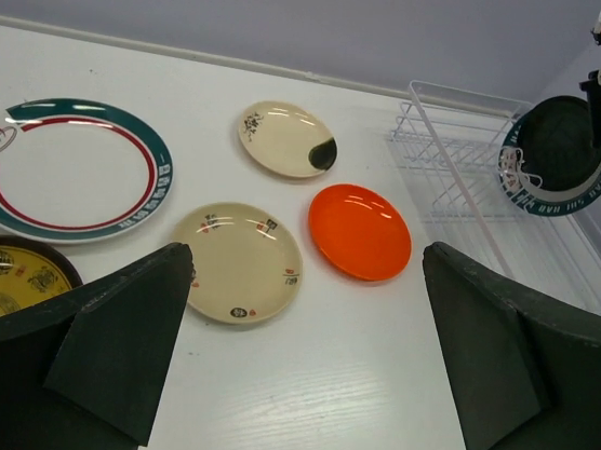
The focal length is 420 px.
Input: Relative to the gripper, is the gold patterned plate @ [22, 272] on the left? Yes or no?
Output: Yes.
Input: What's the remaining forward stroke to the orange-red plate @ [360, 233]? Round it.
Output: 0.24 meters.
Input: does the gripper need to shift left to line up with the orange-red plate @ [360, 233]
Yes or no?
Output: No.
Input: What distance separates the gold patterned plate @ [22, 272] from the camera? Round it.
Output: 0.37 meters.
